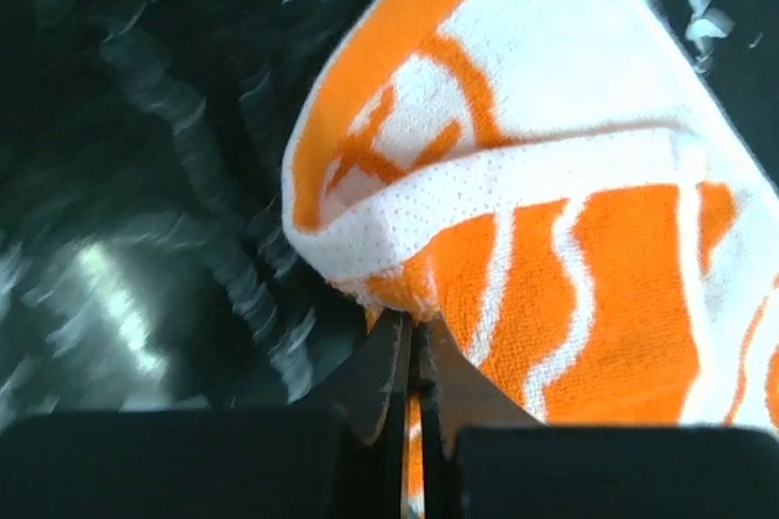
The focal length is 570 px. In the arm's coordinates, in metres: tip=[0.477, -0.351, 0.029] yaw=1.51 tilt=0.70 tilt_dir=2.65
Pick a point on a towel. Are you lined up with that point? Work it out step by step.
Towel: at (515, 164)
Where the gripper would land, going straight down: (408, 311)
Offset right in the picture ≈ 0.027 m
Offset up in the picture ≈ 0.041 m
Picture right, in the arm's axes = (cos(yaw), sin(yaw)) = (cos(1.51), sin(1.51)) = (0.061, 0.998)
Picture up, in the arm's axes = (-sin(yaw), cos(yaw)) = (-0.998, 0.061)
Move = offset right · picture right + offset up · picture up = 0.027 · (0.061, 0.998) + 0.041 · (-0.998, 0.061) = (-0.039, 0.029) m
Goal = tip + move = (0.477, -0.351) + (-0.039, 0.029) = (0.438, -0.322) m
Length of the move = √((-0.039)² + 0.029²) = 0.049 m
Lined up (within 0.02 m)? 0.049 ≥ 0.02, so no
